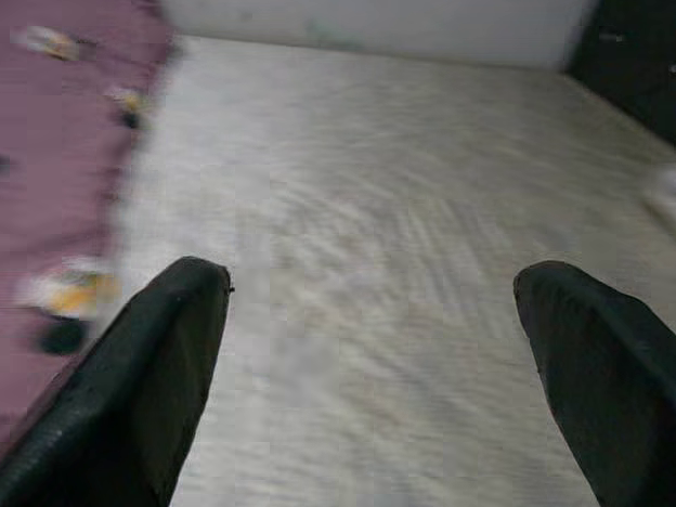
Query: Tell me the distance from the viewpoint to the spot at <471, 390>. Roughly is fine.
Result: 0.49 m, roughly.
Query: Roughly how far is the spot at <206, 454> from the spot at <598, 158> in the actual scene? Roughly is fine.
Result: Close to 1.01 m.
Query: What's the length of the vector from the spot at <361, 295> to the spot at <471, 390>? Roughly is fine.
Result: approx 0.17 m
